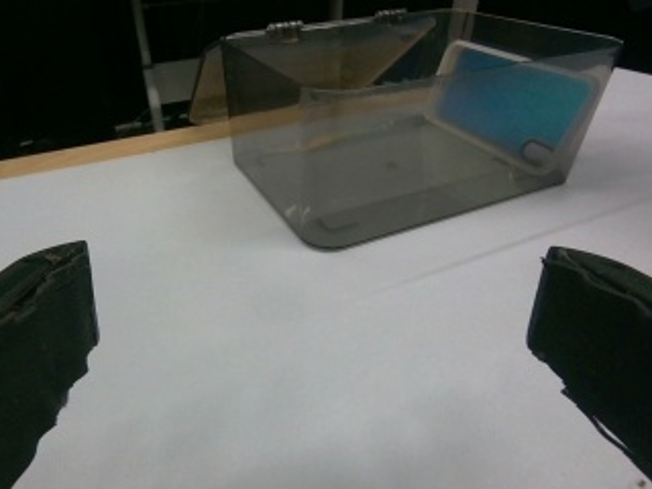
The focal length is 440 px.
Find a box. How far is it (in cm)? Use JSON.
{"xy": [410, 117], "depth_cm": 23.7}
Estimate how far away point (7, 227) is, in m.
0.31
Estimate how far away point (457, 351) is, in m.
0.21
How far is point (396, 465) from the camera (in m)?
0.16
